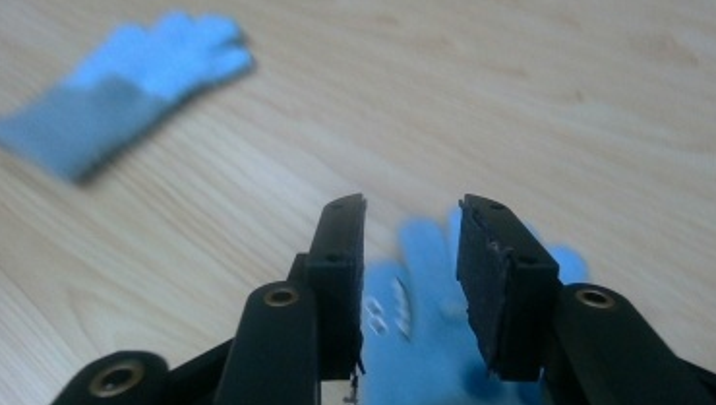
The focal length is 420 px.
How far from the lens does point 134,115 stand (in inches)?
8.46

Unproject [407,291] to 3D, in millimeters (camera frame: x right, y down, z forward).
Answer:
(19, 35, 162)

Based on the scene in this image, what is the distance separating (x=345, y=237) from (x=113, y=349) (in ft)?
0.43

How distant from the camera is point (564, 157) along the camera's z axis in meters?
0.20

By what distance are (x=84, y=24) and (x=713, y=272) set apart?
14.42 inches

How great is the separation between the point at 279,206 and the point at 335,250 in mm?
121

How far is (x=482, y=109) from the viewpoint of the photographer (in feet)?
0.73

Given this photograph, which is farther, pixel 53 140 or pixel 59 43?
pixel 59 43

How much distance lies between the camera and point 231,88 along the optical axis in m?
0.24

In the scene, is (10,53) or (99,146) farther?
(10,53)

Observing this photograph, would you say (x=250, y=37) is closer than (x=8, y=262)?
No

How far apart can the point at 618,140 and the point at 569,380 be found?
188 mm

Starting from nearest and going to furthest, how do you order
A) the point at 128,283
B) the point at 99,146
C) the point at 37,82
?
1. the point at 128,283
2. the point at 99,146
3. the point at 37,82

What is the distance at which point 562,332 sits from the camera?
0.07 m

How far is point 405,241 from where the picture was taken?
0.18 metres

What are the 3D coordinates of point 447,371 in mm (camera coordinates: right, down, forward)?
(32, 59, 144)

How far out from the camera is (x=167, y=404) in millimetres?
58

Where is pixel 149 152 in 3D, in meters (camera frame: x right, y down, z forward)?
(-0.105, -0.025, 0.216)

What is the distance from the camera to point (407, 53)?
0.25 m

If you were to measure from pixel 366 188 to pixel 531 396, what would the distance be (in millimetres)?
109

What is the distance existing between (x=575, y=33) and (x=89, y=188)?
0.923ft

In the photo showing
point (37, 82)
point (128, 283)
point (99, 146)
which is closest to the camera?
point (128, 283)

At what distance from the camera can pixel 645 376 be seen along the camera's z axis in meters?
0.05
